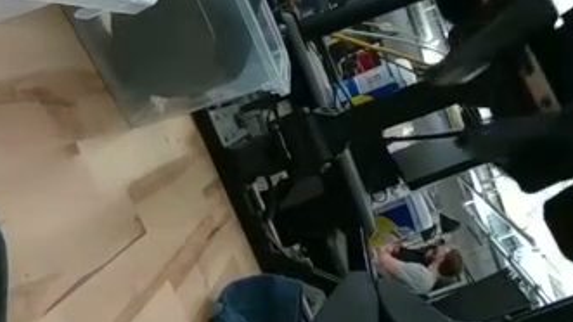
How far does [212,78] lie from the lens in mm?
535

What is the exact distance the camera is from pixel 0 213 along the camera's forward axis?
25.2cm

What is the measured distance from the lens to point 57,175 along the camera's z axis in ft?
0.989

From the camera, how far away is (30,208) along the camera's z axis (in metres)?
0.271

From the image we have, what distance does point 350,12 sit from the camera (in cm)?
110.0

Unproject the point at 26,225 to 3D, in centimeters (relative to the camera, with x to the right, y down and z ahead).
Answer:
(-11.9, 3.0, 26.6)

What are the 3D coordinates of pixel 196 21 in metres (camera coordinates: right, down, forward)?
(-0.078, -0.122, 0.512)

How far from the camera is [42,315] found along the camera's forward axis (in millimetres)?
251

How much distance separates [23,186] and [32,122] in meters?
0.040

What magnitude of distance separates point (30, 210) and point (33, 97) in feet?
0.225

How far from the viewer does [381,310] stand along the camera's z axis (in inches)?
3.38

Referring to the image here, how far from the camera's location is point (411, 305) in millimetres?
87

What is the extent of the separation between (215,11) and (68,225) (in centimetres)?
27.0

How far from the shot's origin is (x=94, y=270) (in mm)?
302

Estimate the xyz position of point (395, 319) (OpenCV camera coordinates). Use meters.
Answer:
(0.017, 0.024, 0.082)
